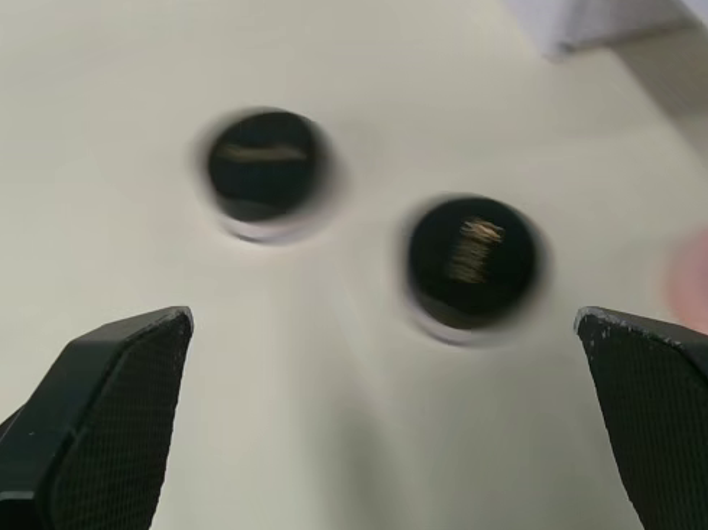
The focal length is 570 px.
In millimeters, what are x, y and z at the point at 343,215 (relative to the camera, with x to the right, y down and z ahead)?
(-5, -21, 240)

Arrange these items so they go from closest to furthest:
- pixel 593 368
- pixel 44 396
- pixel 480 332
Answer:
1. pixel 44 396
2. pixel 593 368
3. pixel 480 332

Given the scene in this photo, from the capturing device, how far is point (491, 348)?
0.203 m

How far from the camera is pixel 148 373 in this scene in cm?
7.8

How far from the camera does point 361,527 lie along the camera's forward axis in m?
0.171

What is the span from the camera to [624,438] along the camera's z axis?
0.086 m

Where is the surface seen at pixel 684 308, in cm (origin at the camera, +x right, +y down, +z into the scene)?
(11.9, 1.6, 20.9)

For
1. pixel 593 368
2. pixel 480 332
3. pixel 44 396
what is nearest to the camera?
pixel 44 396

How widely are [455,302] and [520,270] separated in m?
0.026

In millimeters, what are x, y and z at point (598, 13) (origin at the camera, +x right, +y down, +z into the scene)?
(115, -118, 274)

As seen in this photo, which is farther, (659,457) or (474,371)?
(474,371)

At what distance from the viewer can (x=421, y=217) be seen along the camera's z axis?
0.683 feet

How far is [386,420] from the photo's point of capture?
0.191 meters

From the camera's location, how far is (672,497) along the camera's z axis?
7.4cm

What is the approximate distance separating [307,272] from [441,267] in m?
0.056

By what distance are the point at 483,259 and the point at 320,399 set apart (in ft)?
0.242

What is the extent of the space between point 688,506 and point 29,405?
0.263 ft

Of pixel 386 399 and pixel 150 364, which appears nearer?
pixel 150 364

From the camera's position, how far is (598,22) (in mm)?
278

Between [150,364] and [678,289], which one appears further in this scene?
[678,289]

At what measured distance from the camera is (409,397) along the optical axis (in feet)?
0.639

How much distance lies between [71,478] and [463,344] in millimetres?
163

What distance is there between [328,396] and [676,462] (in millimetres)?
133
